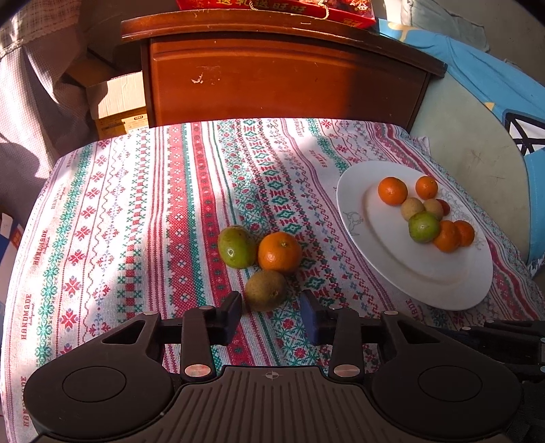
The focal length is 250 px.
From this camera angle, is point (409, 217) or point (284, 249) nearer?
point (284, 249)

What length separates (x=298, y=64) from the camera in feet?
0.938

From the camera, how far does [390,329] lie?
82mm

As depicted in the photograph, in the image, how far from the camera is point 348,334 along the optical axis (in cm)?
8.1

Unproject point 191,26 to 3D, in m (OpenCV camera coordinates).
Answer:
(-0.093, -0.237, 0.204)

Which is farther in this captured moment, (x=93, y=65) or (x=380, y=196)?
(x=93, y=65)

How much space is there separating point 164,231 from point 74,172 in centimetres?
17.2

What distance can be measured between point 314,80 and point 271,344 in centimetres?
33.4

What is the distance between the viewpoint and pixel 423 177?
0.266 m

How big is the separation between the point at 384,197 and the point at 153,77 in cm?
31.8

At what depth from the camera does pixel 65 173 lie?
229 millimetres

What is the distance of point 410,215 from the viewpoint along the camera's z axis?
232 millimetres

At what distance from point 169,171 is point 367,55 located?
0.316 meters

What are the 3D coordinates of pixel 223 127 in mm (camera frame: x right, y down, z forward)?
(-65, -139, 302)

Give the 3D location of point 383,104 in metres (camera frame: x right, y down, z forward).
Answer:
(0.184, -0.220, 0.358)

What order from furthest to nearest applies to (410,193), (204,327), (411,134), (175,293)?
(411,134) > (410,193) > (175,293) > (204,327)

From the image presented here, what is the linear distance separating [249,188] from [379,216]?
0.437 feet

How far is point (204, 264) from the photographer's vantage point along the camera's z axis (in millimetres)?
189

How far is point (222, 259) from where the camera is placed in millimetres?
183

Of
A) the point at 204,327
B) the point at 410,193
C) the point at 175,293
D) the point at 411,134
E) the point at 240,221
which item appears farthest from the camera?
the point at 411,134

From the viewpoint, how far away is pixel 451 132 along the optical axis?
32.9 cm

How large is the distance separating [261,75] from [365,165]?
18.0 cm

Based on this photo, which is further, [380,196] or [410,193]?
[410,193]
